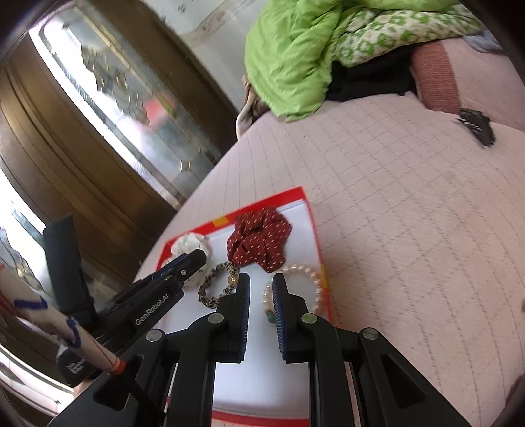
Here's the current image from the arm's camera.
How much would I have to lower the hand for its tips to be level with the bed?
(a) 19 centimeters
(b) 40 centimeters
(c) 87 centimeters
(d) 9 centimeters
d
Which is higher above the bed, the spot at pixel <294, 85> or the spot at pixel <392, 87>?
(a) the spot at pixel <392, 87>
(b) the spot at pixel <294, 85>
b
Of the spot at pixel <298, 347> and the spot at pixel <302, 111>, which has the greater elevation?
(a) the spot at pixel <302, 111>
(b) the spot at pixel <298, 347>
b
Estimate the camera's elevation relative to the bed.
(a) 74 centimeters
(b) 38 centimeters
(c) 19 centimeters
c
